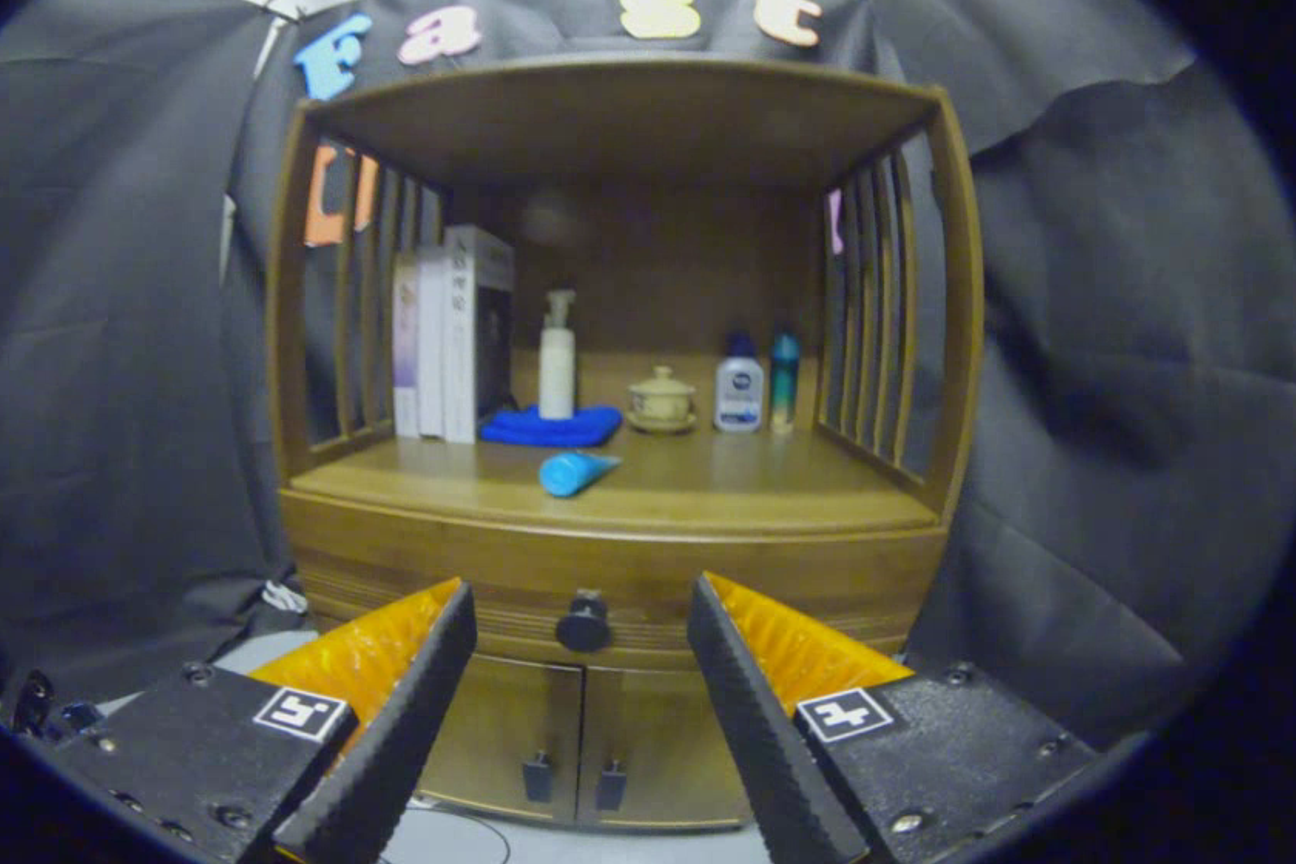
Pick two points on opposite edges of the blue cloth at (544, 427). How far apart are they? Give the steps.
Actual span ≈ 15.0 cm
Edges: (483, 427), (617, 427)
Span in the image = 617 - 483 = 134 px
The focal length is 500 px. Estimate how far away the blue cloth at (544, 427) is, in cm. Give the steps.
Distance = focal length × actual span / span in the image = 500 × 15.0 / 134 = 56.0 cm
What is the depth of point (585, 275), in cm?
64.7
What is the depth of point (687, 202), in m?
0.618
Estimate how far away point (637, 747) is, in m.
0.330
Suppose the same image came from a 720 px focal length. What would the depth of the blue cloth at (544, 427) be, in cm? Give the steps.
Distance = focal length × actual span / span in the image = 720 × 15.0 / 134 = 80.6 cm
